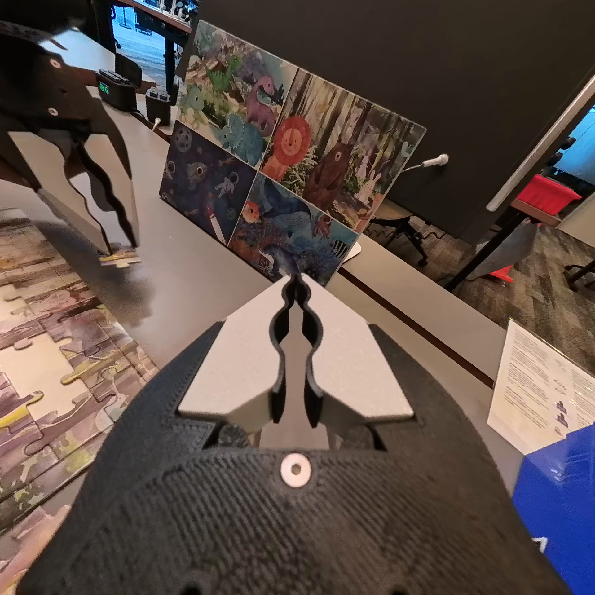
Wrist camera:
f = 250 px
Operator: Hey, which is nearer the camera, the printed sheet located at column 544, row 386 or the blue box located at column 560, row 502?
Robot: The blue box
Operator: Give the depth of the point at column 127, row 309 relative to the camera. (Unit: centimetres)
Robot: 24.5 cm
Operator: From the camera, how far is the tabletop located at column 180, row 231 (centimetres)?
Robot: 35.1 cm
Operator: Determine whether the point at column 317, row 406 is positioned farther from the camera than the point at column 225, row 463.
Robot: Yes
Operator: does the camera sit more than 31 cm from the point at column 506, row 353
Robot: Yes
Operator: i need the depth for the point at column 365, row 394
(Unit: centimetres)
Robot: 6.9 cm
